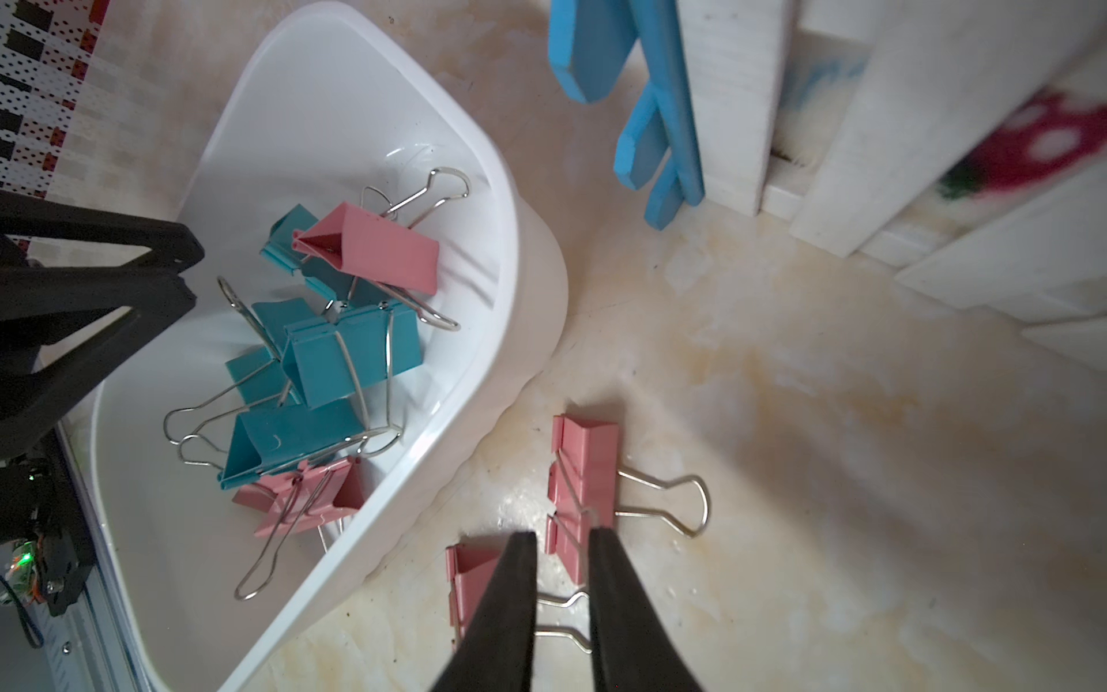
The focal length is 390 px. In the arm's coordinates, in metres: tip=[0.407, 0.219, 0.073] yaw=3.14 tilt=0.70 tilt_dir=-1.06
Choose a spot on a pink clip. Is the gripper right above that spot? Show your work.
Pink clip: at (584, 473)
Going straight down, the gripper lands at: (612, 508)
Gap right in the picture ≈ -0.007 m
Gap up in the picture ≈ 0.012 m
Picture right, in the arm's axes = (cos(yaw), sin(yaw)) = (cos(3.14), sin(3.14)) = (-1.000, 0.002)
Picture up, in the arm's axes = (-sin(yaw), cos(yaw)) = (-0.002, -1.000)
Move = gap right × picture right + gap up × picture up = -0.007 × (-1.000, 0.002) + 0.012 × (-0.002, -1.000) = (0.007, -0.012) m
Target = tip + move = (0.407, 0.219) + (0.007, -0.012) = (0.414, 0.207) m
Distance to move = √(0.007² + (-0.012)²) = 0.014 m
Lined up (within 0.02 m)? 0.014 < 0.02, so yes
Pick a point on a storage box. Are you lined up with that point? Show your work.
Storage box: at (510, 251)
Going straight down, the gripper lands at: (612, 508)
Gap right in the picture ≈ -0.011 m
Gap up in the picture ≈ 0.072 m
Picture right, in the arm's axes = (cos(yaw), sin(yaw)) = (cos(3.14), sin(3.14)) = (-1.000, 0.002)
Picture up, in the arm's axes = (-sin(yaw), cos(yaw)) = (-0.002, -1.000)
Move = gap right × picture right + gap up × picture up = -0.011 × (-1.000, 0.002) + 0.072 × (-0.002, -1.000) = (0.011, -0.072) m
Target = tip + move = (0.407, 0.219) + (0.011, -0.072) = (0.418, 0.147) m
Distance to move = √(0.011² + (-0.072)²) = 0.073 m
Lined up (within 0.02 m)? 0.073 ≥ 0.02, so no
